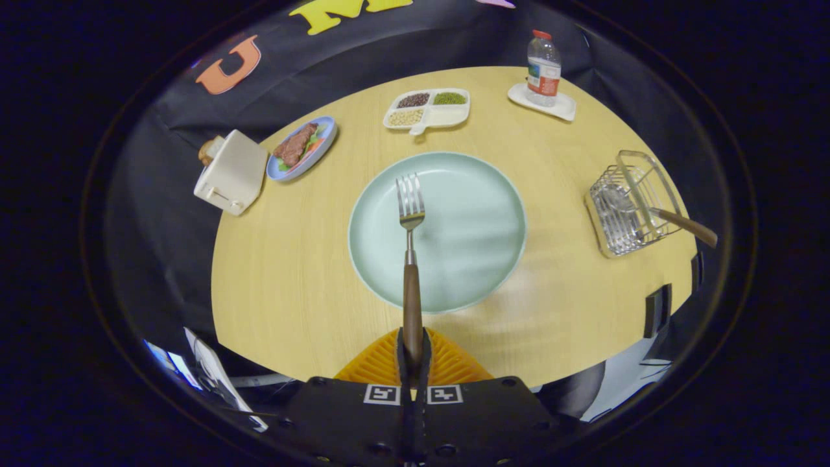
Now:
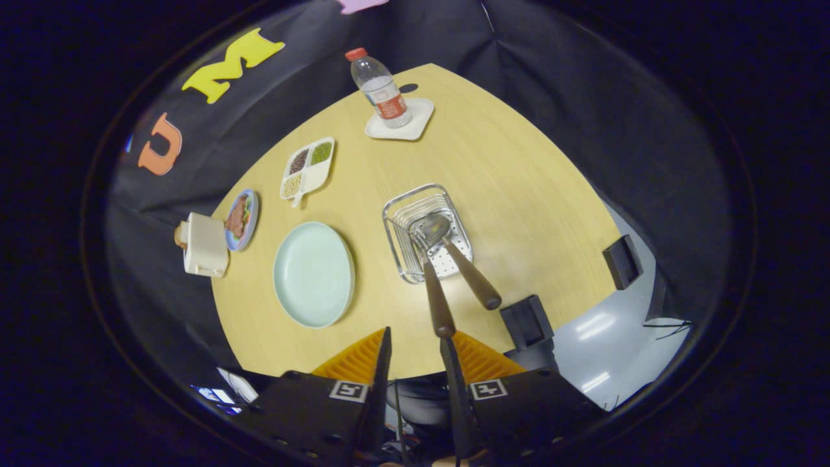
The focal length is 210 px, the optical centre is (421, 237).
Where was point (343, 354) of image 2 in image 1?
on the gripper
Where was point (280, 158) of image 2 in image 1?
[375, 99]
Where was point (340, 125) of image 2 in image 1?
[466, 85]
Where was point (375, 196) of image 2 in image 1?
[534, 153]
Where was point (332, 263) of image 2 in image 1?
[474, 213]
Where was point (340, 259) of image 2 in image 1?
[490, 210]
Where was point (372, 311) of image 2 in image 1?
[526, 291]
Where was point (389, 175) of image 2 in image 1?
[547, 140]
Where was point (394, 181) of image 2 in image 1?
[554, 147]
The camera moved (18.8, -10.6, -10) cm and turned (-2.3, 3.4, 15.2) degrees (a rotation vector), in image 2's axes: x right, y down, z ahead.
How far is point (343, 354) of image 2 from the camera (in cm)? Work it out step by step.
Same point in image 1: it moves with the camera, so can't triangulate
Depth by eye ≈ 9.1 cm
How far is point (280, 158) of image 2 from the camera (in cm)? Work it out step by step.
Same point in image 1: (375, 99)
Lens distortion: too large to triangulate
Depth by eye ≈ 49.2 cm
